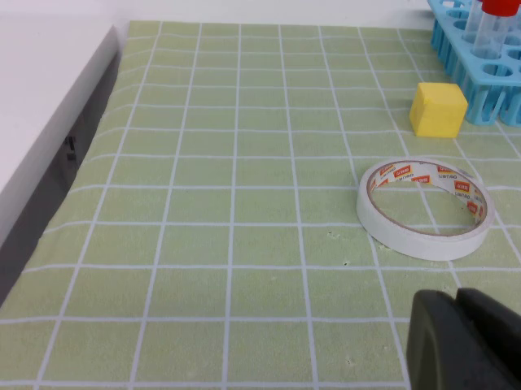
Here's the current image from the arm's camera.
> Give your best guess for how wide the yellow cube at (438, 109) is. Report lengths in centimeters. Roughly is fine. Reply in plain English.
The real-world width of the yellow cube at (438, 109) is close to 5 cm.
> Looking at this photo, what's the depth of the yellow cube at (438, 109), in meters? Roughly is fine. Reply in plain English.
The yellow cube at (438, 109) has a depth from the camera of 0.44 m.
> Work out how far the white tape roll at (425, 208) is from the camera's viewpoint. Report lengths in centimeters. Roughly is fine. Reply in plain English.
The distance between the lens and the white tape roll at (425, 208) is 38 cm.
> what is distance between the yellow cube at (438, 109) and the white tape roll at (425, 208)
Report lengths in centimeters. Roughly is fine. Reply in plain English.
The white tape roll at (425, 208) lies at a distance from the yellow cube at (438, 109) of about 11 cm.
